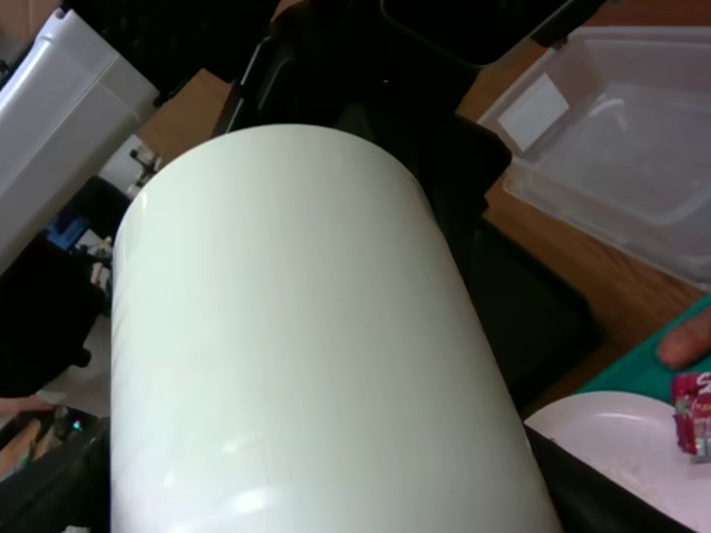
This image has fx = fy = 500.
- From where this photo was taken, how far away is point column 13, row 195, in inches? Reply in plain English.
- Along the camera's viewing axis, point column 13, row 195 is 9.6 inches out.
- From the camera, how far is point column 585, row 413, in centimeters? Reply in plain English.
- The distance from the camera to point column 585, row 413 is 43.9 centimeters.
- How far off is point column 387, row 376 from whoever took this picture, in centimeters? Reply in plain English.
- In this image, the depth of point column 387, row 376 is roughly 6.5 centimeters.
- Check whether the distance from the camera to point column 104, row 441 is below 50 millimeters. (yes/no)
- no
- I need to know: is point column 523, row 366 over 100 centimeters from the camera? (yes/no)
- no
